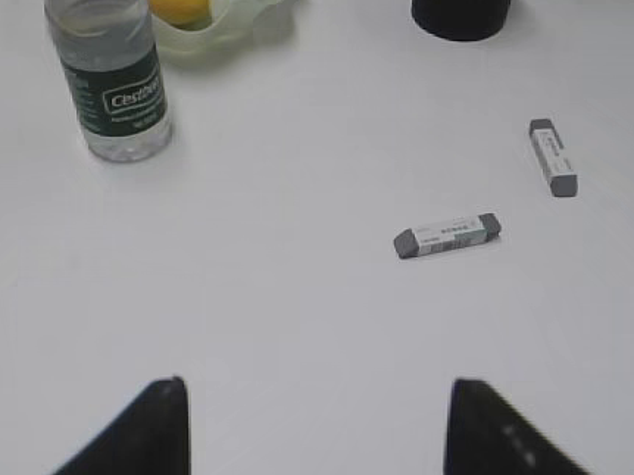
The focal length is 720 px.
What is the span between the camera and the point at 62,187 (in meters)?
0.47

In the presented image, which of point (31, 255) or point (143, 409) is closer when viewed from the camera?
point (143, 409)

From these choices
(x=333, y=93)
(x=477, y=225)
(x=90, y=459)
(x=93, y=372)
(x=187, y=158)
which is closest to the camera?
(x=90, y=459)

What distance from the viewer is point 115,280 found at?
419 mm

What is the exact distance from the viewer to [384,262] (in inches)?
17.12

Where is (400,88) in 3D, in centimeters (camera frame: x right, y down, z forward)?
(6.2, -11.0, 54.0)

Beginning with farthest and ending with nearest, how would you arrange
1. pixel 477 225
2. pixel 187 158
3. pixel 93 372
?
pixel 187 158
pixel 477 225
pixel 93 372

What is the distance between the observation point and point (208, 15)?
587 millimetres

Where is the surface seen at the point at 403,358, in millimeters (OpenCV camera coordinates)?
(47, 65, 393)

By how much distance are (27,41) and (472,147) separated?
13.77 inches

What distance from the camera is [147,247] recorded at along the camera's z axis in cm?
43.5

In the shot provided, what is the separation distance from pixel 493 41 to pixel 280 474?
1.276 feet

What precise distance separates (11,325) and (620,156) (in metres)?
0.40

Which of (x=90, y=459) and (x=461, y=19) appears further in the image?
(x=461, y=19)

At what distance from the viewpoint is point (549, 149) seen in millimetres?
489

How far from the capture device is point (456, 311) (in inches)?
16.28

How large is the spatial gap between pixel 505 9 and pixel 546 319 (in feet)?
0.91

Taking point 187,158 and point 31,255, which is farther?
point 187,158

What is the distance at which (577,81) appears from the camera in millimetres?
551

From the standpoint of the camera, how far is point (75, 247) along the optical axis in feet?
1.42

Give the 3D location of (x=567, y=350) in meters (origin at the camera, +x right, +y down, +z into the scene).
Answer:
(0.136, 0.062, 0.400)

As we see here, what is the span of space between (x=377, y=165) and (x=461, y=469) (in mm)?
388
